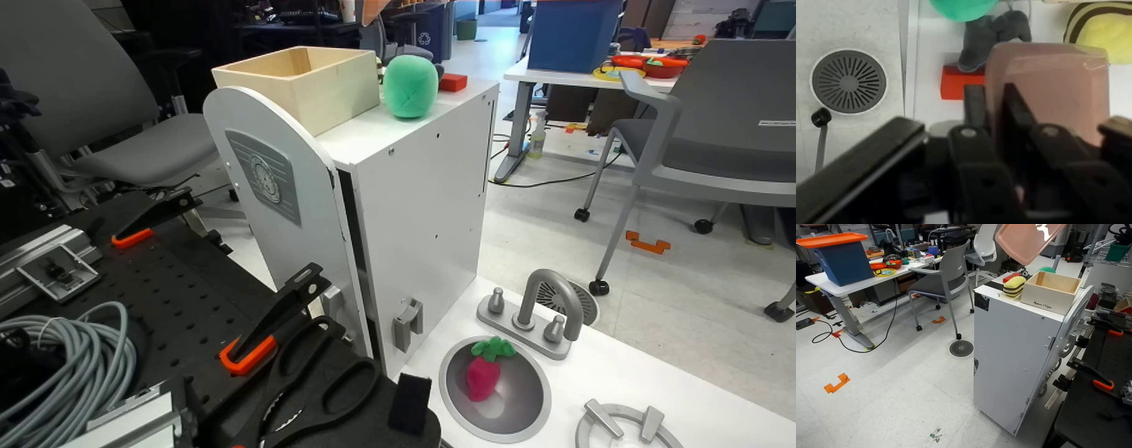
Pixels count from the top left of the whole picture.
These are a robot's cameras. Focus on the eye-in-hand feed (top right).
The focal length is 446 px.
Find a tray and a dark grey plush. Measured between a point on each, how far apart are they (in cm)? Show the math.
Tray: at (1053, 78), depth ≈ 18.3 cm
Dark grey plush: at (980, 36), depth ≈ 37.4 cm
Difference across the image ≈ 3.1 cm
Depth difference = 37.4 − 18.3 = 19.1 cm
Distance = √(difference across the image² + depth difference²) = √(3.1² + 19.1²) = 19.3 cm
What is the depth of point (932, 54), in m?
0.406
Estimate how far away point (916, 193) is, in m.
0.120
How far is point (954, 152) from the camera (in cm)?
11.7
